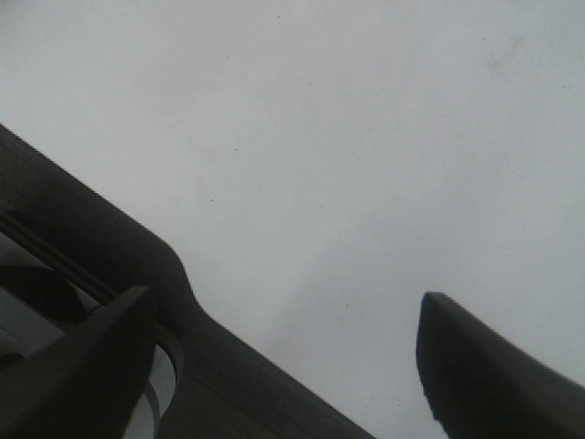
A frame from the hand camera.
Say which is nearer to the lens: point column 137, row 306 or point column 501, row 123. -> Point column 137, row 306
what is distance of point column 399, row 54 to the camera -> 37.5 cm
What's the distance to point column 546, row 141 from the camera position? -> 38.0 cm
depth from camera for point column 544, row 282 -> 36.4 cm
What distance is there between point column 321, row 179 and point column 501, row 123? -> 15.8 cm
